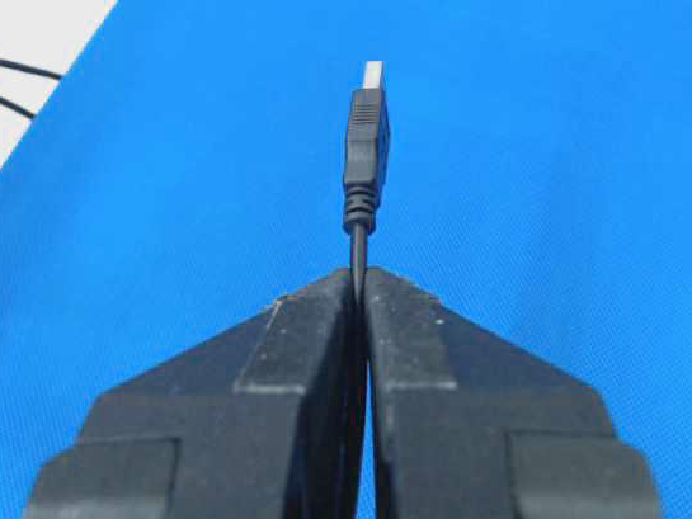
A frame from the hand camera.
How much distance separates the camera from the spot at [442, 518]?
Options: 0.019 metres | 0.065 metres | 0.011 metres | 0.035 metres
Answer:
0.065 metres
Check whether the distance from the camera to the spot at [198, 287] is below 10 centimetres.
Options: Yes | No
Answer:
No
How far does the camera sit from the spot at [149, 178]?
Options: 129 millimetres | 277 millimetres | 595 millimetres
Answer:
277 millimetres
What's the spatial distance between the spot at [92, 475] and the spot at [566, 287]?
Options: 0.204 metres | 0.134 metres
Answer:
0.204 metres
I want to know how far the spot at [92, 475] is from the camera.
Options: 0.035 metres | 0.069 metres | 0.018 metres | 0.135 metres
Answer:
0.069 metres
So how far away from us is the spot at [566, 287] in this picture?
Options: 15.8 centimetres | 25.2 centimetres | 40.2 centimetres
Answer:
25.2 centimetres
